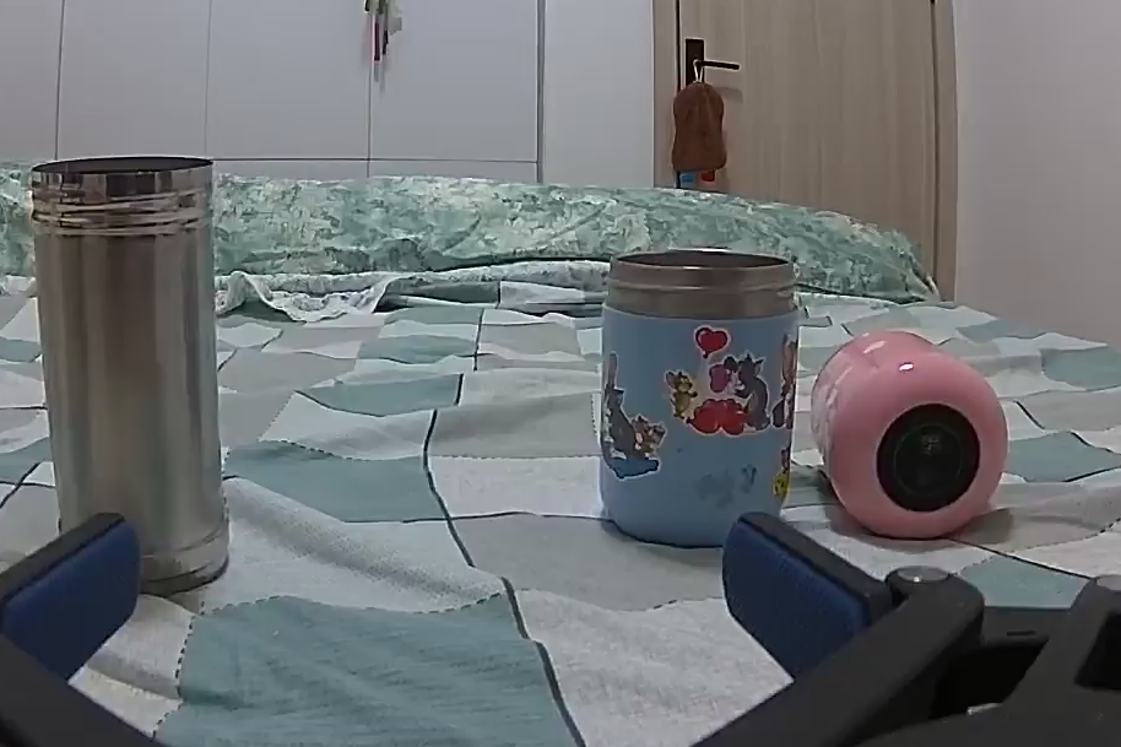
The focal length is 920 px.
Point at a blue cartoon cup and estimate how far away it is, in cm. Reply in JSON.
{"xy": [699, 331], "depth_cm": 34.4}
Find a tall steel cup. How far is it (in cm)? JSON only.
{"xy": [120, 226], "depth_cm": 28.1}
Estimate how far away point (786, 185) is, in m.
2.38
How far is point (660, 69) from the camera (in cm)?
235.4
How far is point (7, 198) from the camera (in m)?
1.26
